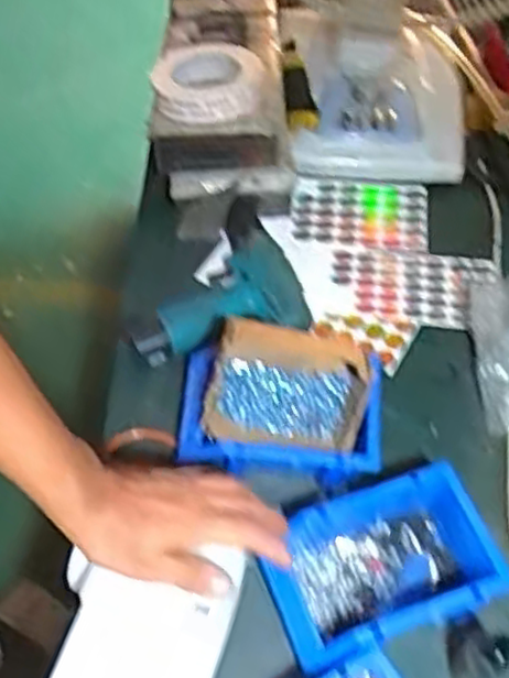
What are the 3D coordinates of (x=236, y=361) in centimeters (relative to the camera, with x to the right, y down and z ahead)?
(-1.7, 2.1, 73.6)

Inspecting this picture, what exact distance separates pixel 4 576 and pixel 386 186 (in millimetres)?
915

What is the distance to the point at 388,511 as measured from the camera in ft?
2.40

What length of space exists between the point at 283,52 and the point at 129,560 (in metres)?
0.69

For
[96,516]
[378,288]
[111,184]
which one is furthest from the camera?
[111,184]

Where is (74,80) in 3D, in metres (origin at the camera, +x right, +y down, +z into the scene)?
(-0.469, -0.672, 2.018)

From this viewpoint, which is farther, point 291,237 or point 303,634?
point 291,237

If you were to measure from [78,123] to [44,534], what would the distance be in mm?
1112

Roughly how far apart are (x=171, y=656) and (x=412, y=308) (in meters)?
0.47

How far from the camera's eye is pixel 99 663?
0.57 meters

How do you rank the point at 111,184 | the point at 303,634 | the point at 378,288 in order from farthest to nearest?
1. the point at 111,184
2. the point at 378,288
3. the point at 303,634

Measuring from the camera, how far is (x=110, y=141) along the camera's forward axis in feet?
6.25

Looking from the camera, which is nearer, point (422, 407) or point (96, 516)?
point (96, 516)

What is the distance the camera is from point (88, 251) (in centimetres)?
189.4

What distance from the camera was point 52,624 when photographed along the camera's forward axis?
133.3 centimetres

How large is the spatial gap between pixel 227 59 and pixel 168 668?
635mm

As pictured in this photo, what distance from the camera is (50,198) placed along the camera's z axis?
2.05 metres

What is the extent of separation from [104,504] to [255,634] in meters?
0.25

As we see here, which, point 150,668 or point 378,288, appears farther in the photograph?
point 378,288

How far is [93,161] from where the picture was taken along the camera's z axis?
1.95 meters

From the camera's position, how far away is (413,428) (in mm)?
827

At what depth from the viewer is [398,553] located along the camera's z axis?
0.73 meters

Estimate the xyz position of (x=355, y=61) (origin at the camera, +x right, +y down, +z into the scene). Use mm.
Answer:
(128, -353, 1004)
